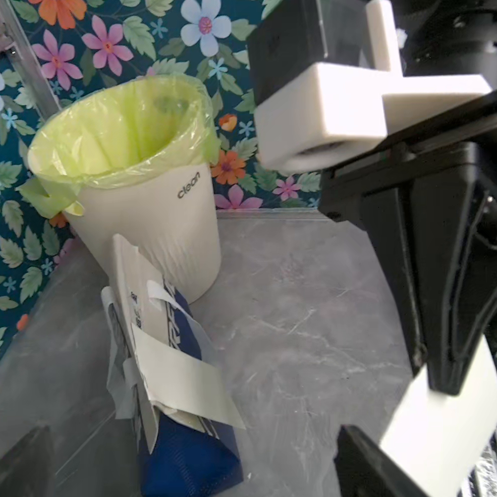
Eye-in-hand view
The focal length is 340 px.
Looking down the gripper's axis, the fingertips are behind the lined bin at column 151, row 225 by 38.0 cm.
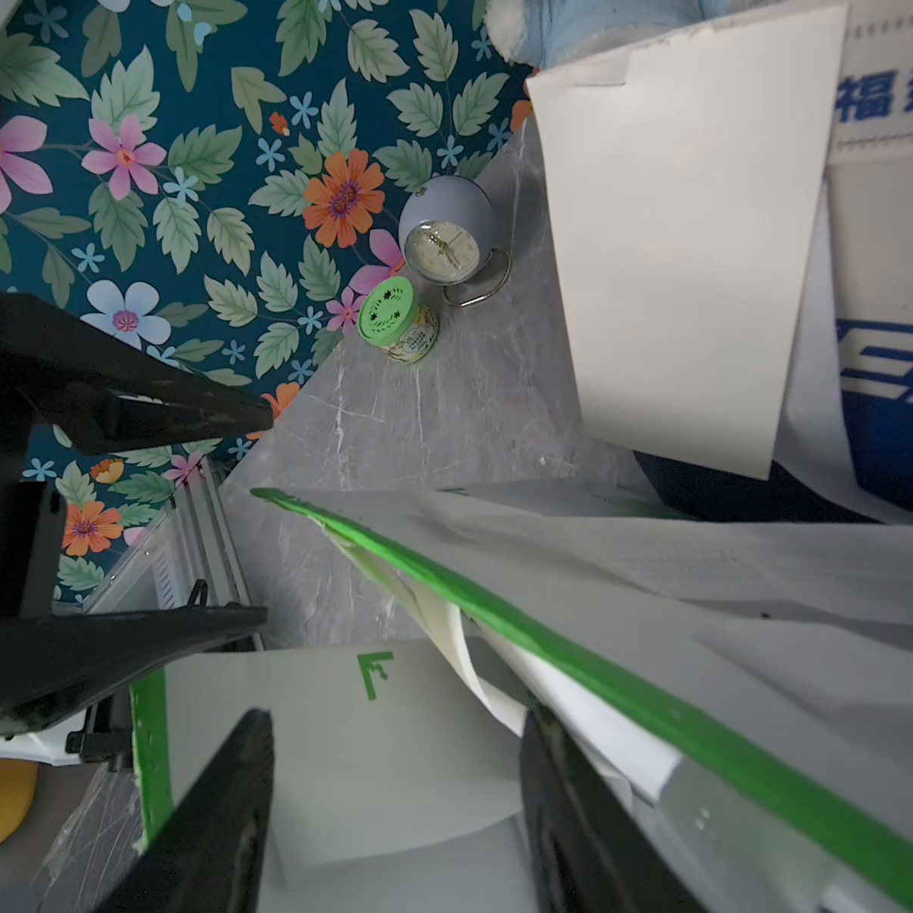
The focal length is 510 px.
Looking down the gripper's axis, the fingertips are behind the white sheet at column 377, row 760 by 5.6 cm.
